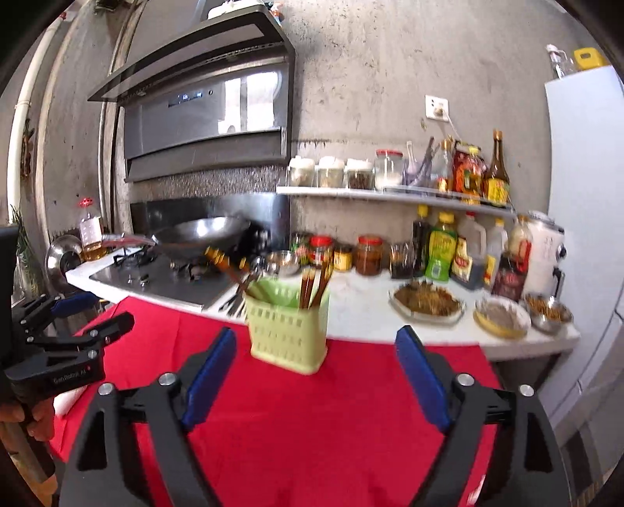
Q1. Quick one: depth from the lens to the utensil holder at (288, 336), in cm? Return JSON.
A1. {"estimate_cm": 39.1}

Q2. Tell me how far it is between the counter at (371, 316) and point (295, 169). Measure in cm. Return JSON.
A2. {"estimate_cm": 49.5}

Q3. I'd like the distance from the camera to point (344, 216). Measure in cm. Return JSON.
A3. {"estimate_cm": 84.5}

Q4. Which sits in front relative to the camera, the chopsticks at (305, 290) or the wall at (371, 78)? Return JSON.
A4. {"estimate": "chopsticks"}

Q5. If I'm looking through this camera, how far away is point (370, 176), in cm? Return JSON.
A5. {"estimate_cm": 69.7}

